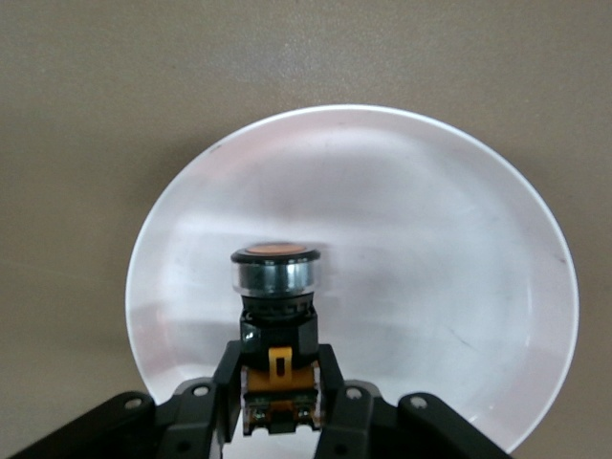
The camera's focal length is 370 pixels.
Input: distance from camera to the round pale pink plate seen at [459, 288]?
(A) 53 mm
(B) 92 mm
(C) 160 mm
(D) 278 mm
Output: C
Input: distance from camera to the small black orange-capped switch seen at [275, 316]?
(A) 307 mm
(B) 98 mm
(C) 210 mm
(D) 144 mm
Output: D
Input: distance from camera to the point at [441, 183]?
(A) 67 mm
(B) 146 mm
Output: B
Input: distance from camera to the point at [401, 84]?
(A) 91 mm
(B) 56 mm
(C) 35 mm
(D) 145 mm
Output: D
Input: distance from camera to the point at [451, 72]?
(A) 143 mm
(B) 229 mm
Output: A
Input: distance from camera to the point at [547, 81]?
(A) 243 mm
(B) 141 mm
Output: B
